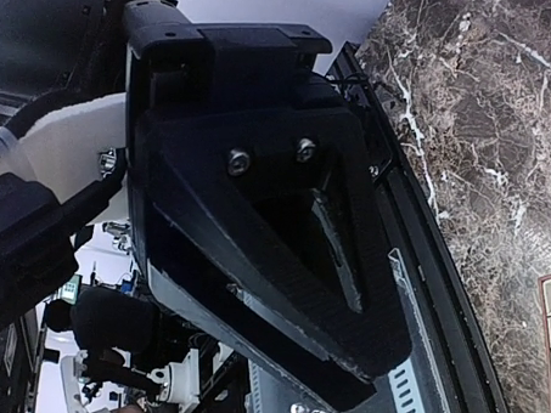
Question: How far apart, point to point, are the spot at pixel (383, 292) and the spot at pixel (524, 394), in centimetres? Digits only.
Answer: 25.3

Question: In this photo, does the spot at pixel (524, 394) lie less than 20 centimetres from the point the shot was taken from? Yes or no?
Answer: No.

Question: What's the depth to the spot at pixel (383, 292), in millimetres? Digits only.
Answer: 99

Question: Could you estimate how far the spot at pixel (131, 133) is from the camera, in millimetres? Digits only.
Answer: 125

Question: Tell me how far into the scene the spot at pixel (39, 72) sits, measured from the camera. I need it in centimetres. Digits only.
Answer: 14.6

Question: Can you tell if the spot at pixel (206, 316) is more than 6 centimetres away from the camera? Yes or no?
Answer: Yes.

